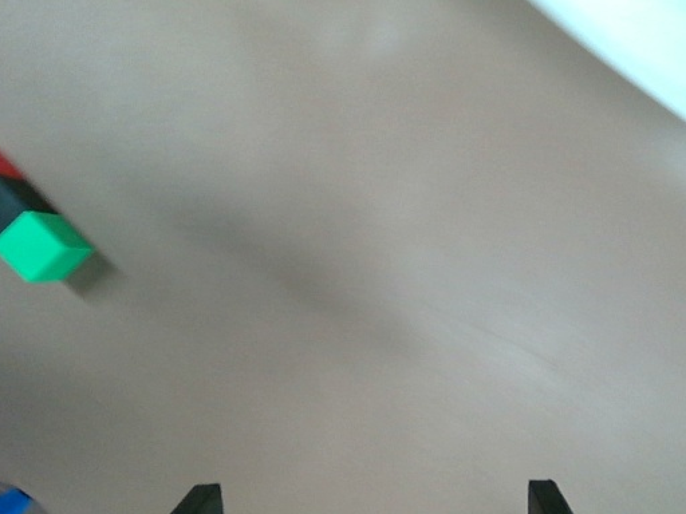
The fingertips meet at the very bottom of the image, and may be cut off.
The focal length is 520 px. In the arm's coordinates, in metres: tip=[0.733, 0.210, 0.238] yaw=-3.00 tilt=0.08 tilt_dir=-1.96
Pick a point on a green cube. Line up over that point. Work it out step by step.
Green cube: pixel (39, 245)
Where the gripper would land: (381, 363)
Error right in the image ≈ -0.232 m
Error up in the image ≈ 0.092 m
Image right, in the arm's axes = (cos(yaw), sin(yaw)) = (cos(-3.00), sin(-3.00)) = (-0.990, -0.141)
Image up, in the arm's axes = (-sin(yaw), cos(yaw)) = (0.141, -0.990)
Move = error right × image right + error up × image up = -0.232 × (-0.990, -0.141) + 0.092 × (0.141, -0.990) = (0.243, -0.058) m
New position = tip + move = (0.733, 0.210) + (0.243, -0.058) = (0.976, 0.152) m
Length of the move = √(0.243² + (-0.058)²) = 0.250 m
Lined up already (within 0.02 m)? 0.250 ≥ 0.02, so no
